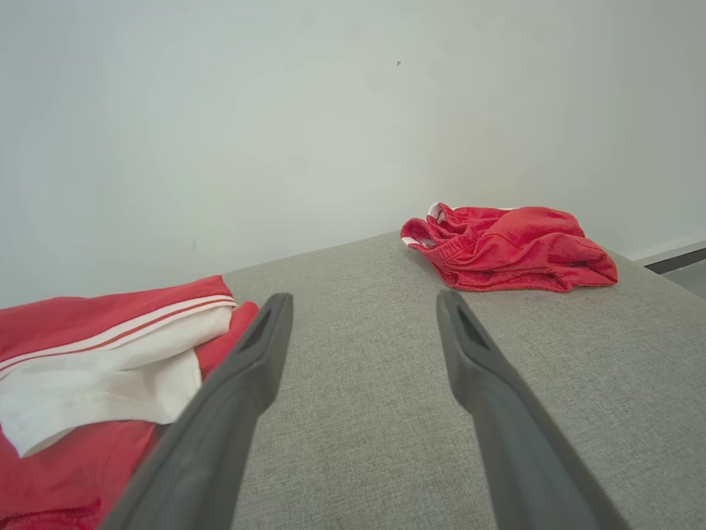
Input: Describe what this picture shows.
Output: Two grey gripper fingers reach over a grey fabric-like surface with red and white cloth items lying on the left and a crumpled red cloth item at the back right, against a pale wall.
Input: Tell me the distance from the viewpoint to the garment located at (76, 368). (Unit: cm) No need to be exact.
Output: Around 21 cm
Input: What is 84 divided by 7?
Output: 84 divided by 7 is 12.
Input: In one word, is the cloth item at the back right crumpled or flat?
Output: Crumpled
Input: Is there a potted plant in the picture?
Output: No, there is no potted plant in the picture.
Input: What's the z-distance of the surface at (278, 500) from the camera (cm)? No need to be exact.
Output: Around 19 cm
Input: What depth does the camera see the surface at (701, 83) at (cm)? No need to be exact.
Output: Around 64 cm
